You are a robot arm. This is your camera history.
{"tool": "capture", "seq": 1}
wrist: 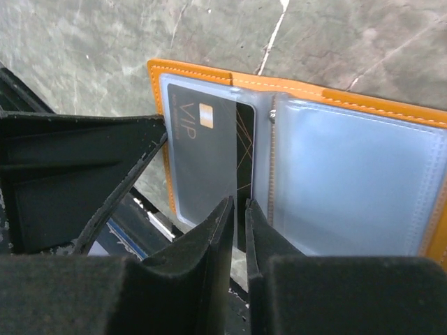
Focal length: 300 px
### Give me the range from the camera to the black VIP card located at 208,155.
Around 0.157 m

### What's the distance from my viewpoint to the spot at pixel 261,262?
Around 0.072 m

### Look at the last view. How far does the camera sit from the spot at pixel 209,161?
Around 0.158 m

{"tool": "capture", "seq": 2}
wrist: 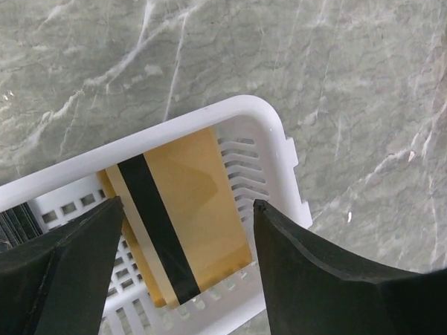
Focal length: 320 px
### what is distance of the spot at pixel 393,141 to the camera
Around 0.252 m

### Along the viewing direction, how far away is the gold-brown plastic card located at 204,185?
Around 0.170 m

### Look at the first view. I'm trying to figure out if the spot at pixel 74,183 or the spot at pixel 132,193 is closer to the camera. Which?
The spot at pixel 74,183

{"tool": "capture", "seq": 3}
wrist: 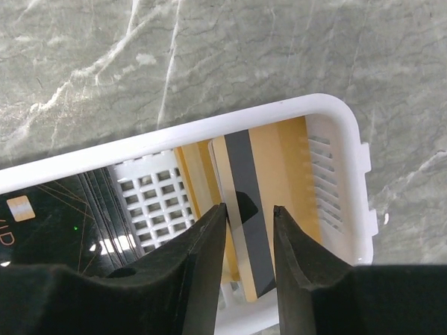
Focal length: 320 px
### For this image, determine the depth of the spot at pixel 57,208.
Around 0.166 m

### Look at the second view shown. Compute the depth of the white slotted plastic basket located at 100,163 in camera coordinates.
Around 0.127 m

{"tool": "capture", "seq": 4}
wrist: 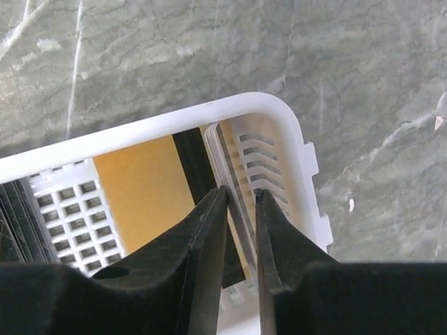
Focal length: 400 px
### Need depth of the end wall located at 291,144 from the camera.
Around 0.191 m

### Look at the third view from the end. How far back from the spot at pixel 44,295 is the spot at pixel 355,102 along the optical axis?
Around 0.155 m

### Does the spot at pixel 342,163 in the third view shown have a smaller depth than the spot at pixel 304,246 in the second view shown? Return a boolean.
False

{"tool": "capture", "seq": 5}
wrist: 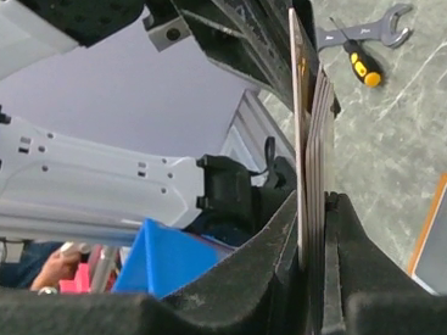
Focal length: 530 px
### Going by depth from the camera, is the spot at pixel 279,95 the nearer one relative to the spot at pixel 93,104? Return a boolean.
True

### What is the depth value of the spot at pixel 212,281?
Around 0.087 m

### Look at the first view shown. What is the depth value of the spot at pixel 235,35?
Around 0.129 m

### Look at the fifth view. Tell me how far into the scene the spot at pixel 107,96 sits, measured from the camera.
Around 0.850 m

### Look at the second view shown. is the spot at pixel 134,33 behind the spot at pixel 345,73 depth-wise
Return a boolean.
False

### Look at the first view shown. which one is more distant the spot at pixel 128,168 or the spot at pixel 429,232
The spot at pixel 128,168

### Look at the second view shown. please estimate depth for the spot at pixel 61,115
Around 0.145 m

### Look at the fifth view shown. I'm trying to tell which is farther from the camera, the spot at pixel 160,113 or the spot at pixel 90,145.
The spot at pixel 160,113

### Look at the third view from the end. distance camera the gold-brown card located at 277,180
Around 0.175 m

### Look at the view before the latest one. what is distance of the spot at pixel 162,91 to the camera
Around 0.191 m

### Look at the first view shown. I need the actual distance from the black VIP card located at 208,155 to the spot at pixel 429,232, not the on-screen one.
Around 0.102 m

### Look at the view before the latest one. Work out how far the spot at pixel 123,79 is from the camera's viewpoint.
Around 0.186 m

